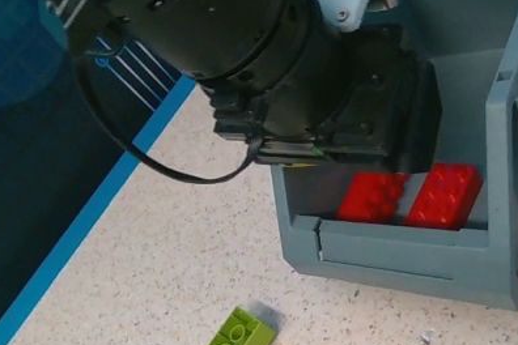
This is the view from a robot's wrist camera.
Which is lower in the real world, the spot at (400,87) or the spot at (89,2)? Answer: the spot at (400,87)
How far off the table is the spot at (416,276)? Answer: around 4.6 centimeters
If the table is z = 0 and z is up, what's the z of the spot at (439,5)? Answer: around 5.6 centimeters
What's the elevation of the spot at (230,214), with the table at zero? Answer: around 0.0 centimeters
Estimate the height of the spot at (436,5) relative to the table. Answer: around 5.6 centimeters
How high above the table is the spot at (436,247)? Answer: around 5.9 centimeters
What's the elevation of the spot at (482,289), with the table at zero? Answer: around 4.4 centimeters
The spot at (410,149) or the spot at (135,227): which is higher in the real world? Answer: the spot at (410,149)
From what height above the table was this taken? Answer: around 27.5 centimeters
